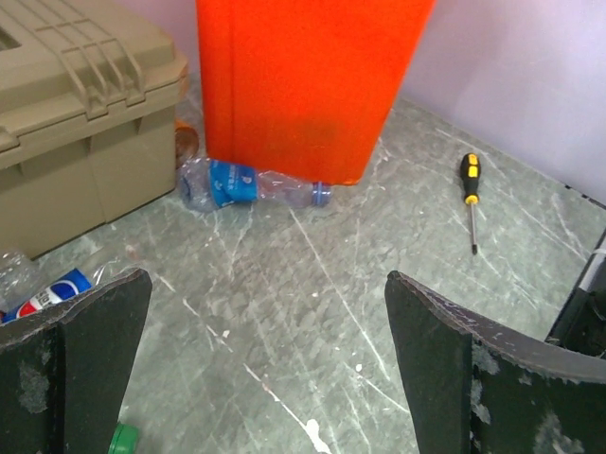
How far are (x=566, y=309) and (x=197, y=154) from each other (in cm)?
53.4

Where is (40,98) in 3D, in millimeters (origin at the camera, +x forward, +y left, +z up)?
(328, 219, 107)

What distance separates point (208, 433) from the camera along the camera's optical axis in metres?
0.357

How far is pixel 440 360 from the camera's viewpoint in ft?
0.325

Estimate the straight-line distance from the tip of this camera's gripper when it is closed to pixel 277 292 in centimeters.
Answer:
32.5

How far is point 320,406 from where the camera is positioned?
39.0cm

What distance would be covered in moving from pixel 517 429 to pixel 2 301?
420mm

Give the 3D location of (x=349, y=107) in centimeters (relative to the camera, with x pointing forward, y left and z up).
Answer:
(50.4, -5.7, 14.6)

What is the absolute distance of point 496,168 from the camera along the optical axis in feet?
2.312

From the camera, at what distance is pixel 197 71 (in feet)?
2.482

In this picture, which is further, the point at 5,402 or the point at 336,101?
the point at 336,101

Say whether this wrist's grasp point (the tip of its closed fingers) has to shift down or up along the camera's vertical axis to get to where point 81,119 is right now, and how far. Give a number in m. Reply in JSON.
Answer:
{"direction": "up", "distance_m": 0.113}

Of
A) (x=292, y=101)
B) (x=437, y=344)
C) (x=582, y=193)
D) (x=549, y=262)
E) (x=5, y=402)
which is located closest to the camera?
(x=5, y=402)

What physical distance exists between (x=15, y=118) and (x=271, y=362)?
0.315 m

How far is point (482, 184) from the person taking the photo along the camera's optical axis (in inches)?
26.31

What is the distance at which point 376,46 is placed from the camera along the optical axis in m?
0.445

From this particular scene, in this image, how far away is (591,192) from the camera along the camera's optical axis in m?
0.736

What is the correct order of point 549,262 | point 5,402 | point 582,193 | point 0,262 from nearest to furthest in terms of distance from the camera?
point 5,402 < point 0,262 < point 549,262 < point 582,193

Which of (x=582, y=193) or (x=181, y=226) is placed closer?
(x=181, y=226)

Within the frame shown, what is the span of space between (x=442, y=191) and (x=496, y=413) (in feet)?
1.968

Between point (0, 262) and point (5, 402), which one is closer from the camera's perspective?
point (5, 402)

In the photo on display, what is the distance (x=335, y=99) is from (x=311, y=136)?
0.200ft

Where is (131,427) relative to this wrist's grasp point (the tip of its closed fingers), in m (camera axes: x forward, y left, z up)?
(0.178, 0.128, -0.147)

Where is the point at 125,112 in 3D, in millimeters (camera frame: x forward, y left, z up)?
(380, 169, 109)

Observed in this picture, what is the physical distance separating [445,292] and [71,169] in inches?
17.43

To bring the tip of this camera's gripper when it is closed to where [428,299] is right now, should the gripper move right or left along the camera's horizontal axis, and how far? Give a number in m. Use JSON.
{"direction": "right", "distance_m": 0.047}

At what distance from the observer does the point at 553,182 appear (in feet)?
2.314
